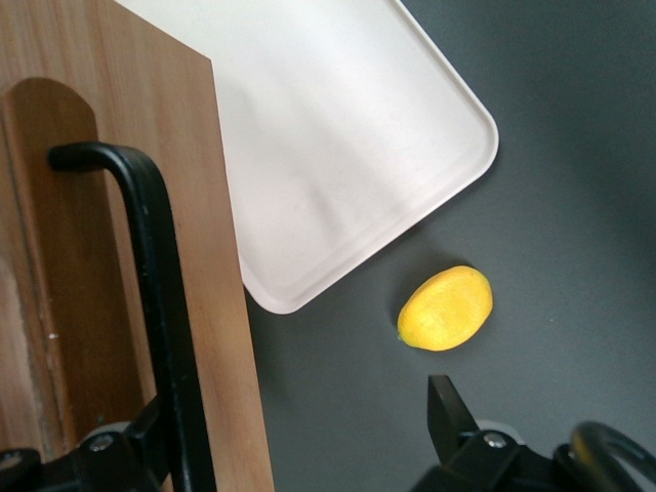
The straight-line distance between the surface at (x=360, y=232) and the thin dark bar handle at (x=155, y=267) is twenty-six centimetres.
Relative to the camera, the thin dark bar handle at (x=155, y=267) sits at a depth of eleven centimetres.
A string stretched from the cream tray at (x=338, y=154) to the surface at (x=259, y=308) would measure seventeen centimetres.
In this image, the depth of the cream tray at (x=338, y=154) is roughly thirty-six centimetres.
The surface at (x=526, y=423) appears at a camera distance of thirty-four centimetres.
Out of the yellow lemon at (x=446, y=309) and the surface at (x=259, y=308), closest to the camera is the yellow lemon at (x=446, y=309).
The surface at (x=151, y=234) and the yellow lemon at (x=446, y=309) are twenty-five centimetres apart.
